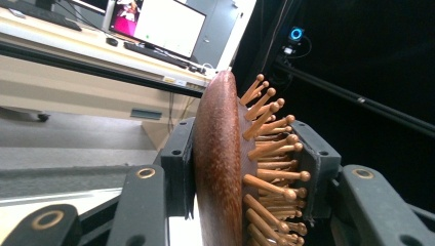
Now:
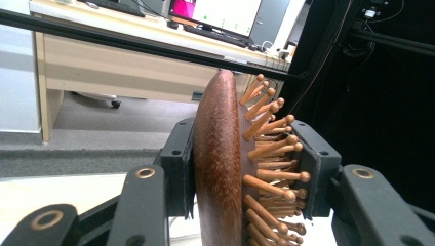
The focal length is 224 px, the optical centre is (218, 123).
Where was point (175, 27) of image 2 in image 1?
[115, 44]
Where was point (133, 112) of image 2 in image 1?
[65, 126]
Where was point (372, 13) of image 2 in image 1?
[290, 51]
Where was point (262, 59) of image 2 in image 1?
[201, 81]
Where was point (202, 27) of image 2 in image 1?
[144, 45]
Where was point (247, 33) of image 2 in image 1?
[189, 54]
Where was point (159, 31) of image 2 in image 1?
[97, 48]
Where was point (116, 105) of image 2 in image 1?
[43, 118]
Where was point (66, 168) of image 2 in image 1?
out of view
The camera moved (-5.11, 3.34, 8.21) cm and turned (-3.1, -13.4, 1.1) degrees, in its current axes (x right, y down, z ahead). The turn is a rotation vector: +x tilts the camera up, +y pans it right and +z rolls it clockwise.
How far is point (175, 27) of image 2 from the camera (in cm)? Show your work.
In image 1: (115, 44)
Lens distortion: small
Without the rotation = (115, 44) rotated by (3.1, 13.4, -1.1) degrees = (170, 38)
Shift in y = 38 - 27 = 11 px
Pixels from centre = 38 - 123 = -85 px
Depth = (focal length * move down - pixels from centre * move ahead) / shift = (224 * 3.34 - (-85) * 8.21) / 11 = (748.16 - (-697.85)) / 11 = 1446.01 / 11 = 131.5 cm
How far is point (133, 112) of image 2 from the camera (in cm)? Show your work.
In image 1: (65, 126)
Lens distortion: small
Without the rotation = (65, 126) rotated by (3.1, 13.4, -1.1) degrees = (132, 116)
Shift in y = 116 - 112 = 4 px, too small to triangulate
Depth ≈ 178.6 cm
